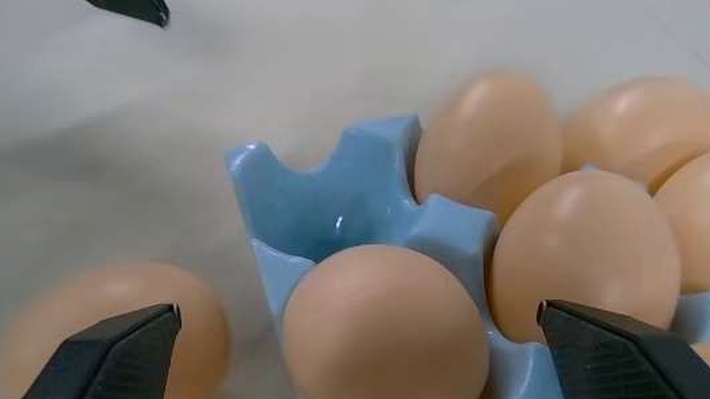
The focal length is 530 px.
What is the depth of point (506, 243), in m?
0.119
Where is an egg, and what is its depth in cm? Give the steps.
Position in the image: (386, 351)
Edge pixels: (294, 382), (477, 309)
Size in pixels = √((477 - 294)² + (382 - 309)²) = 197 px
True size ≈ 3.7 cm
Distance from the camera = focal length × true size / size in pixels = 530 × 3.7 / 197 = 10.0 cm
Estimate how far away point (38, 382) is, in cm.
6.7
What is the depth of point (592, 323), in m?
0.085
